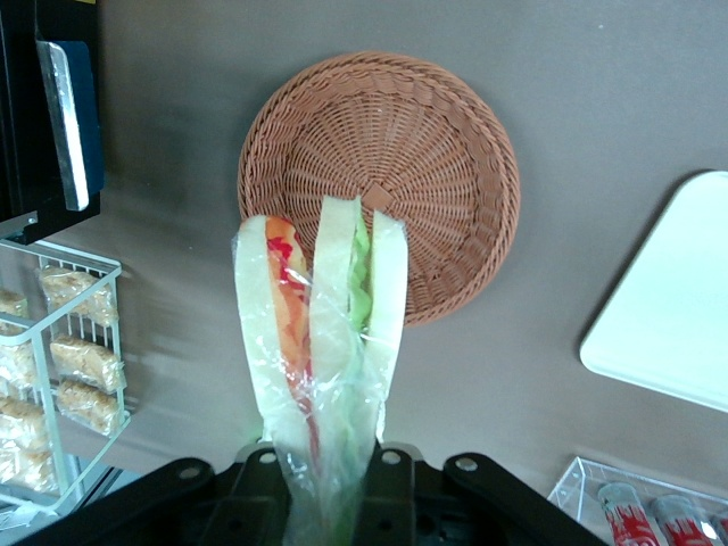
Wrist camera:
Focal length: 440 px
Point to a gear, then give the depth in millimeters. I can't find the gear in this picture.
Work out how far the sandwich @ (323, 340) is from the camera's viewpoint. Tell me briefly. The camera is 133 millimetres from the sandwich @ (323, 340).
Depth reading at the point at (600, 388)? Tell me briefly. Roughly 578 millimetres from the viewpoint.
